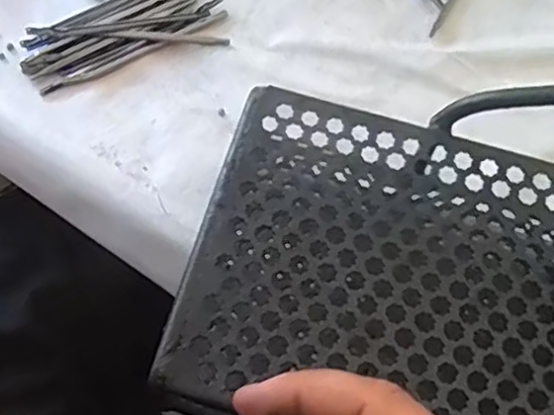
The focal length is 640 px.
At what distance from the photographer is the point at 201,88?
42.3 cm

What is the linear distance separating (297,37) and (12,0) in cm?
20.6

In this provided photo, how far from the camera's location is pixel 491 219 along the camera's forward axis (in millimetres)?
287

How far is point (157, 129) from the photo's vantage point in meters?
0.407

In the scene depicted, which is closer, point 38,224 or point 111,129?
point 111,129

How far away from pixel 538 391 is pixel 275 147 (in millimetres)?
146

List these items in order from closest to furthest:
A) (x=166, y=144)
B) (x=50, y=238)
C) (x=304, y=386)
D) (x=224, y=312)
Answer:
(x=304, y=386)
(x=224, y=312)
(x=166, y=144)
(x=50, y=238)

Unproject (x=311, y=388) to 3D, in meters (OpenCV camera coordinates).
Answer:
(0.010, 0.052, 0.184)

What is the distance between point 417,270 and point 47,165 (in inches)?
9.76

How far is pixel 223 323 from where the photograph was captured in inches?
9.90

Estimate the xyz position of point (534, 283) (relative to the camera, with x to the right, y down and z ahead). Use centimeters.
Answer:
(10.6, 3.2, 27.5)

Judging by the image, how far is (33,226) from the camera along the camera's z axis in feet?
1.569

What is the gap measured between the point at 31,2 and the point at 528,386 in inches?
15.75

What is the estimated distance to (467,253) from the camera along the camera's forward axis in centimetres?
27.9

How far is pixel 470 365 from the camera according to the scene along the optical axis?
10.12 inches

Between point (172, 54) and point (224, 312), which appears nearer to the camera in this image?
point (224, 312)

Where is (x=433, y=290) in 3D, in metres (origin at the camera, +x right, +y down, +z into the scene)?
(0.064, 0.034, 0.269)

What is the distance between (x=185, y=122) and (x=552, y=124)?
0.232 m

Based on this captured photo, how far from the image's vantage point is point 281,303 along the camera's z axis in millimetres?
258

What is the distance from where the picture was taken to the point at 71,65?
16.64 inches

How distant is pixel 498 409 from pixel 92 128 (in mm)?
286

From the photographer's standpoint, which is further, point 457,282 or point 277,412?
point 457,282

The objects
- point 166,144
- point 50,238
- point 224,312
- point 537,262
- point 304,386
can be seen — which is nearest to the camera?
point 304,386
